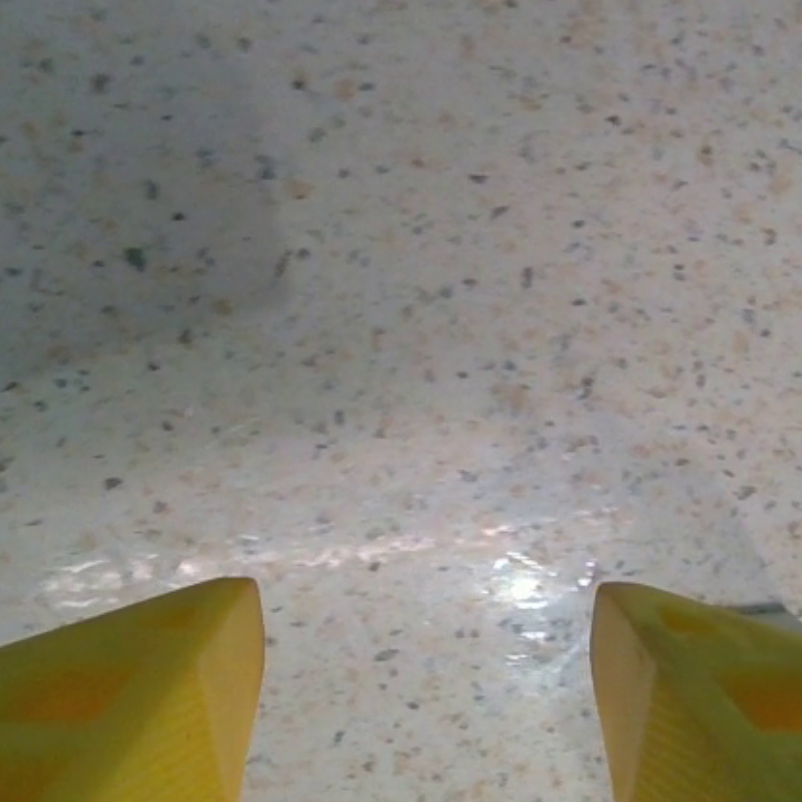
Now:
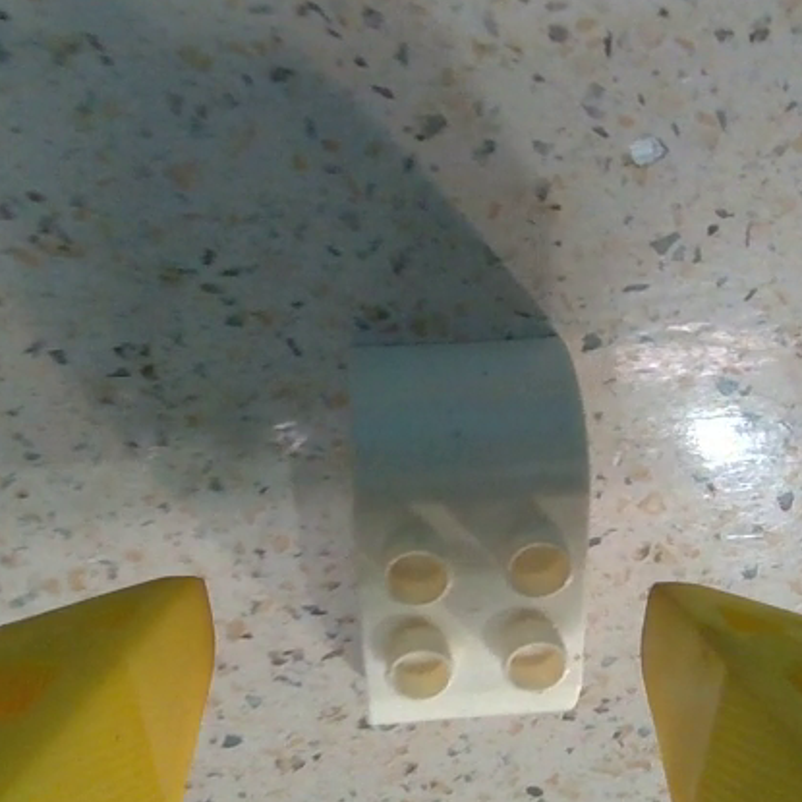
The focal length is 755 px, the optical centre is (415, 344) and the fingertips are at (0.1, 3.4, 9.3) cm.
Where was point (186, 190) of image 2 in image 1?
[618, 524]
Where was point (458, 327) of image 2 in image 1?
[738, 605]
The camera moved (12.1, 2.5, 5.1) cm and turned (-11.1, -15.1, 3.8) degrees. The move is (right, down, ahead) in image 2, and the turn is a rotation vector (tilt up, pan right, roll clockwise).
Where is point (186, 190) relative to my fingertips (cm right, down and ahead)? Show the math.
In image 1: (618, 524)
Lens distortion: small
With the camera's turn undone = (618, 524) rotated by (11.1, 15.1, -3.8) degrees = (853, 364)
Shift in x = 853 − 186 = 667 px
Pixels from centre = 853 − 415 = 438 px
Depth = (focal length × move right − pixels from centre × move ahead) ÷ shift = (755 × 12.1 − 438 × 5.1) ÷ 667 = (9135.5 − 2233.8) ÷ 667 = 6901.7 ÷ 667 = 10.3 cm
Right of the camera = (x − centre x) × depth ÷ focal length = (186 − 415) × 10.3 ÷ 755 = -3.1 cm
Down from the camera = (y − centre y) × depth ÷ focal length = (190 − 344) × 10.3 ÷ 755 = -2.1 cm
From the fingertips = (right, down, depth) − fingertips = (-3.1, -2.1, 10.3) − (0.1, 3.4, 9.3) = (-3.2, -5.5, 1.0) cm
Between the fingers? no
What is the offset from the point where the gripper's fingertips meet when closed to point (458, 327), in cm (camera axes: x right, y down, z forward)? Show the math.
In image 1: (738, 605)
Lens distortion: small
With the camera's turn undone = (738, 605) rotated by (11.1, 15.1, -3.8) degrees = (1001, 447)
Shift in x = 1001 − 458 = 543 px
Pixels from centre = 1001 − 415 = 586 px
Depth = (focal length × move right − pixels from centre × move ahead) ÷ shift = (755 × 12.1 − 586 × 5.1) ÷ 543 = (9135.5 − 2988.6) ÷ 543 = 6146.9 ÷ 543 = 11.3 cm
Right of the camera = (x − centre x) × depth ÷ focal length = (458 − 415) × 11.3 ÷ 755 = 0.6 cm
Down from the camera = (y − centre y) × depth ÷ focal length = (327 − 344) × 11.3 ÷ 755 = -0.3 cm
From the fingertips = (right, down, depth) − fingertips = (0.6, -0.3, 11.3) − (0.1, 3.4, 9.3) = (0.5, -3.7, 2.0) cm
Between the fingers? no
